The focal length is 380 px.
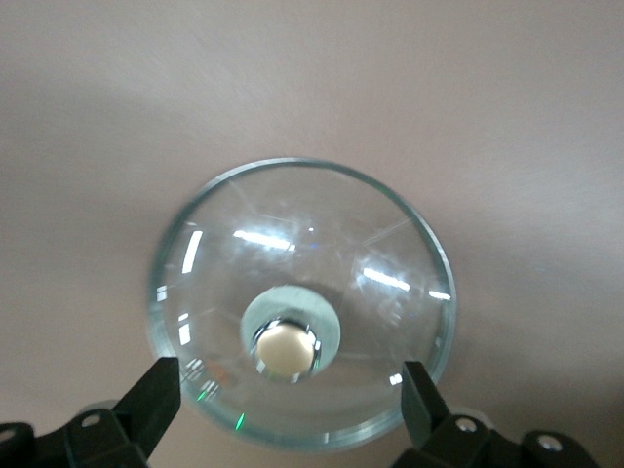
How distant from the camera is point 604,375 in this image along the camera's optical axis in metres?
0.289

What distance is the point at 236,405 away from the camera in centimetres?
31.1

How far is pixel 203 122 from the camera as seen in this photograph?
0.275m

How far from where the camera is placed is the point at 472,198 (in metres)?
0.272

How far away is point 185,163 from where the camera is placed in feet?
0.924

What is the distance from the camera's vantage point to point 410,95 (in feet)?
0.860

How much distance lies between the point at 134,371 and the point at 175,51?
0.842 ft

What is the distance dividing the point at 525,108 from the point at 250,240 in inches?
8.51

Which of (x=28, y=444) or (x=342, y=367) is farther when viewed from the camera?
(x=342, y=367)

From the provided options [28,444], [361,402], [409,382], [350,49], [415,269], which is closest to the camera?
[28,444]

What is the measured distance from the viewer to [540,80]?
0.836 feet

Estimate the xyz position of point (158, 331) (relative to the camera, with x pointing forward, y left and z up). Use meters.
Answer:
(0.305, 0.127, -0.075)

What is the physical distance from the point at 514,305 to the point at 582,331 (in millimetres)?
56

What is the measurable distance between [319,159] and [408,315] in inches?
5.34

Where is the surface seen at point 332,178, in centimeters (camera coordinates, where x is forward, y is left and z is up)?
(27.5, -1.3, 4.3)

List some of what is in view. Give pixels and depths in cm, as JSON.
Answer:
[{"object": "knob", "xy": [286, 349], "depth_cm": 23.7}]

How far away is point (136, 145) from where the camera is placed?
28.2 centimetres

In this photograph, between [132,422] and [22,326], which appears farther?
[22,326]
